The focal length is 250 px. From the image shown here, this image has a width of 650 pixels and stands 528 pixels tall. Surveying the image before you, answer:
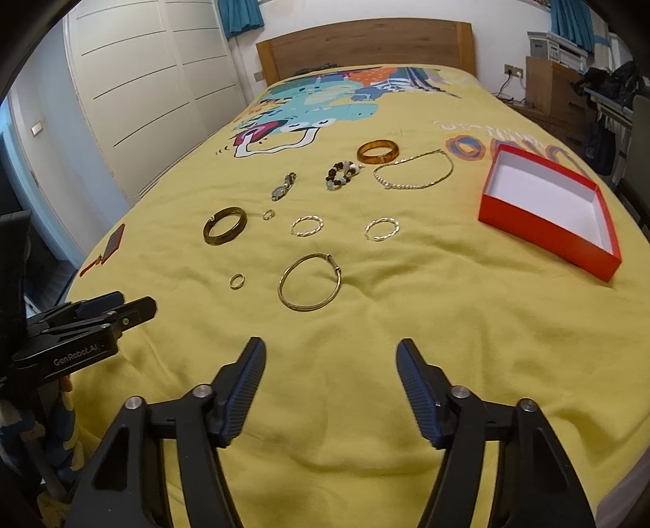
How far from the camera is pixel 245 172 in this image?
0.465m

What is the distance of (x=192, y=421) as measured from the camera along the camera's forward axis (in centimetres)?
5.7

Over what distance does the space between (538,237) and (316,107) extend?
2.827ft

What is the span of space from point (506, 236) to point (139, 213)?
0.830 m

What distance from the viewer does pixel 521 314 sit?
16.6 cm

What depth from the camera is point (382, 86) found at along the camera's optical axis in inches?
37.53

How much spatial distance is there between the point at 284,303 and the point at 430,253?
152 mm

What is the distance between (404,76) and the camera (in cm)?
97.7

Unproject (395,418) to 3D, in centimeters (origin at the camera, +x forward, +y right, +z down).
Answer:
(14.7, 4.4, 9.6)

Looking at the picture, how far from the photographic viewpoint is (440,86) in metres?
0.868

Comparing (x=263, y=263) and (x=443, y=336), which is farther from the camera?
(x=263, y=263)

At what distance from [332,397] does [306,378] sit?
26 millimetres

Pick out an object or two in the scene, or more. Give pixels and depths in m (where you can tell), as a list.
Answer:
- tiny ring [268, 214]
- amber bangle [378, 151]
- bed [446, 345]: 0.171 m
- open red box [548, 228]
- pearl-and-chain necklace [414, 170]
- beaded bracelet [343, 174]

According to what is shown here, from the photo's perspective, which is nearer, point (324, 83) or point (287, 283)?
point (287, 283)

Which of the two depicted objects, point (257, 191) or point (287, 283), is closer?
point (287, 283)

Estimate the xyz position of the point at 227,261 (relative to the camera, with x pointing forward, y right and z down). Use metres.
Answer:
(0.304, -0.133, -0.020)

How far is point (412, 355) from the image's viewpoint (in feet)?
0.309

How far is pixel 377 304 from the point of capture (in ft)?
0.706
